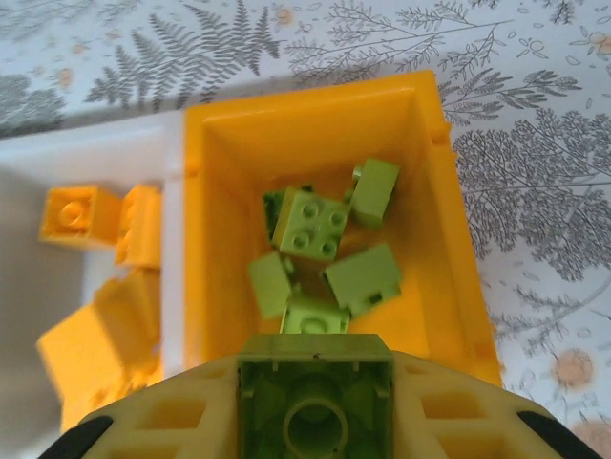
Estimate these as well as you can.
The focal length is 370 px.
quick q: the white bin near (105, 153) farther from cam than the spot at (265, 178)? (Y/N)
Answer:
N
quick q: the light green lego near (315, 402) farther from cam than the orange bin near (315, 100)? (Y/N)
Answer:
N
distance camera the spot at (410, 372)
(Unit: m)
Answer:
0.079 meters or so.
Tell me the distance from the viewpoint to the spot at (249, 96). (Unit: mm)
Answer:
It's 270 millimeters away.
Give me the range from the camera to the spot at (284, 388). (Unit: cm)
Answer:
Looks like 7.6 centimeters.
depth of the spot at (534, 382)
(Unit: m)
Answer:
Depth: 0.201 meters.
